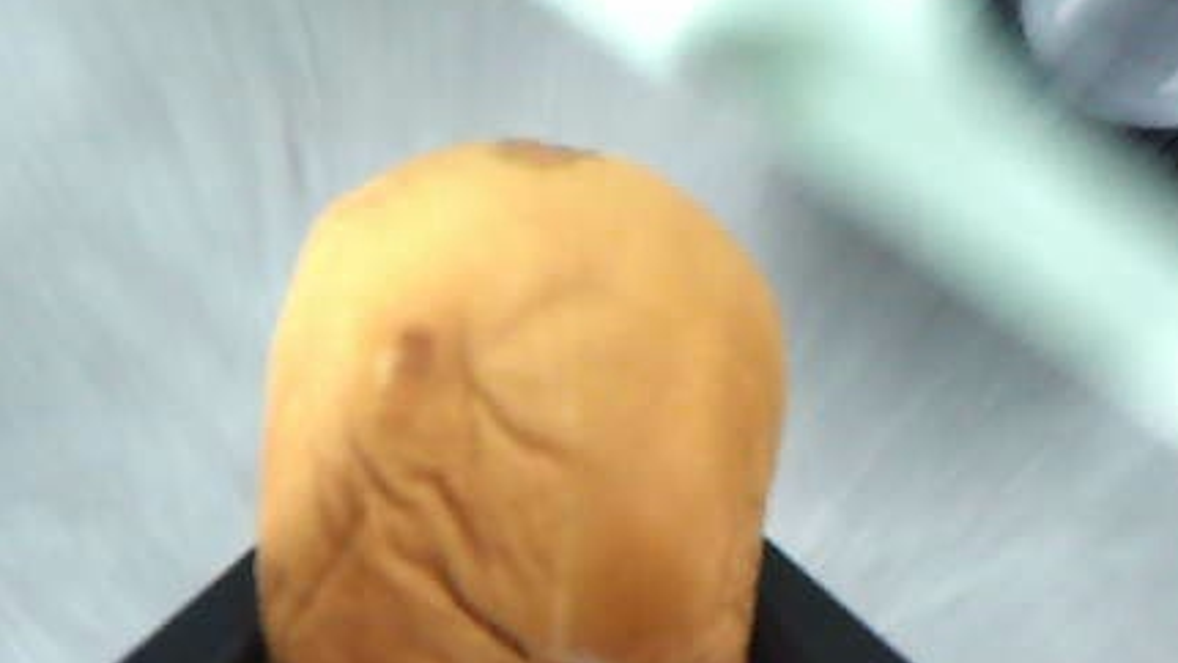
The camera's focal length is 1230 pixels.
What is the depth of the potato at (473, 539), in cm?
9.7
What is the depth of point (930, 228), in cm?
21.1
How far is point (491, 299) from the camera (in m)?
0.092
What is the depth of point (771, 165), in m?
0.216
